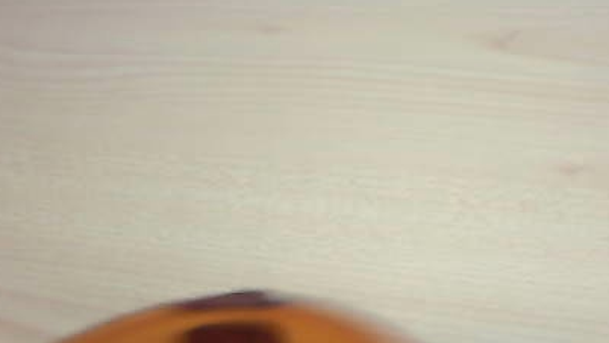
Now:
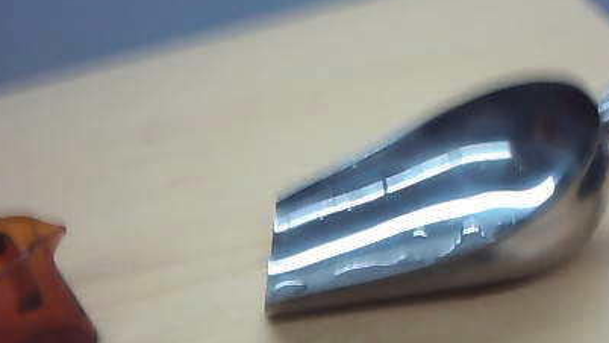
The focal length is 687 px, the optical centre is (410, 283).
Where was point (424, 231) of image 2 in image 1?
out of view
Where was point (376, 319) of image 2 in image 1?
out of view
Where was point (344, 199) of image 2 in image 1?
out of view
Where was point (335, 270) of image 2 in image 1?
out of view
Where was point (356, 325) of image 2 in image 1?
out of view
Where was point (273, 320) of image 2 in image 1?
out of view
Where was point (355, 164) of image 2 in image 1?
out of view
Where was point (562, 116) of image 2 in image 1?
out of view
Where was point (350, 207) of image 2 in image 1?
out of view
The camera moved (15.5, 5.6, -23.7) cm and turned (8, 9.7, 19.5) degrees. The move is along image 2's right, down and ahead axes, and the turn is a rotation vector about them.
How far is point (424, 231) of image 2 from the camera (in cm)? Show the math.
Same point in image 1: out of view, so can't triangulate
Depth ≈ 32.0 cm
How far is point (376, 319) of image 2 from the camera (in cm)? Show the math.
Same point in image 1: out of view, so can't triangulate
Depth ≈ 30.4 cm
